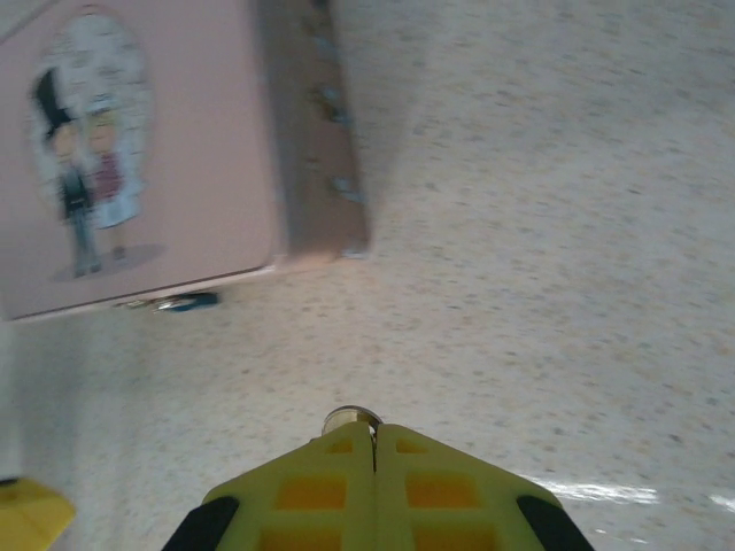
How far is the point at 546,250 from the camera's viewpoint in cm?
22.4

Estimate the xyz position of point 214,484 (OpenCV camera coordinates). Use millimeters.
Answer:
(-118, 155, 339)

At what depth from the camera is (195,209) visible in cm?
21.3

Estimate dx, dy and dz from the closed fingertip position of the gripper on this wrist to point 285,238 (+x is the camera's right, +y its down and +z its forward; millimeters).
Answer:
(-37, -53, 99)

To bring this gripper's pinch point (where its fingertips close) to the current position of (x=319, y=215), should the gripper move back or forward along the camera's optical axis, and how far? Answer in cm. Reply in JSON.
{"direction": "forward", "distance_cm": 12.3}

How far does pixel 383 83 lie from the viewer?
25.8 cm

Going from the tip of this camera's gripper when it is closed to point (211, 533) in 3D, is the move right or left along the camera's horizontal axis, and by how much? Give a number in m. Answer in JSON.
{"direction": "left", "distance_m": 0.021}

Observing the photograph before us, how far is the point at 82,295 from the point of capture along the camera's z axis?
0.845 feet

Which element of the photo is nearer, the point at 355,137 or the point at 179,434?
the point at 355,137

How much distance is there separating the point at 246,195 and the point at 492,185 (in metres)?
0.12

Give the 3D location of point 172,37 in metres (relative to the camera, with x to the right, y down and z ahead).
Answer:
(-0.094, -0.116, 0.213)

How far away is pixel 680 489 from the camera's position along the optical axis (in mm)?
204

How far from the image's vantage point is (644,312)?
20.7 centimetres

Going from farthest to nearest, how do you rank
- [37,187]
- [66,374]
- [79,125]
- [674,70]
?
1. [66,374]
2. [37,187]
3. [79,125]
4. [674,70]

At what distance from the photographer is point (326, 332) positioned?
28.5 cm

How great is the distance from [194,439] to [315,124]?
0.843ft

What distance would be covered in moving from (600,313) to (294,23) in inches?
8.15

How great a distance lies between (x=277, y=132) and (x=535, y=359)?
16.7cm

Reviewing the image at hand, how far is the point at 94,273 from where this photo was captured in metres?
0.25

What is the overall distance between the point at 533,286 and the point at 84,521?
0.46m

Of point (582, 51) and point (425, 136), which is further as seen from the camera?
point (425, 136)

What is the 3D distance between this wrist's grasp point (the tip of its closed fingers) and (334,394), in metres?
0.20

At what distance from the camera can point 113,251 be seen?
0.24 metres

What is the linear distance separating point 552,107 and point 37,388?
513 mm

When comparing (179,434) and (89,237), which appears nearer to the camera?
(89,237)

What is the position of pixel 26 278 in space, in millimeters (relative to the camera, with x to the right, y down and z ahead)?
(-218, -1, 283)

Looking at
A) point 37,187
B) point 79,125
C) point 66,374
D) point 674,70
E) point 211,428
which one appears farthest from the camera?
point 66,374
